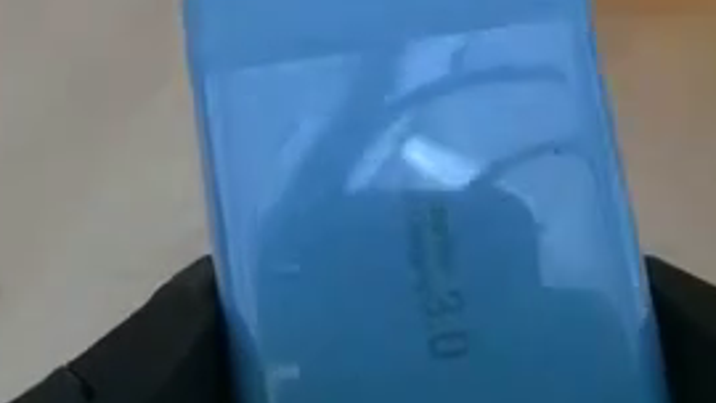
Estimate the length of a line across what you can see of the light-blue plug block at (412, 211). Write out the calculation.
True size: about 4.4 cm
Edge pixels: (215, 243), (621, 179)
Size in pixels = sqrt((621 - 215)^2 + (243 - 179)^2) = 411 px
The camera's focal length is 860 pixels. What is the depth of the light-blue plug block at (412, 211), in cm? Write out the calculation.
Depth = focal length * true size / size in pixels = 860 * 4.4 / 411 = 9.2 cm
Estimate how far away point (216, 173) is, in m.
0.092
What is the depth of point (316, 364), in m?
0.087
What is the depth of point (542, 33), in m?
0.095
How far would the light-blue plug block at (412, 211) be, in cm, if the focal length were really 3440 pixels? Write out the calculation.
Depth = focal length * true size / size in pixels = 3440 * 4.4 / 411 = 36.8 cm
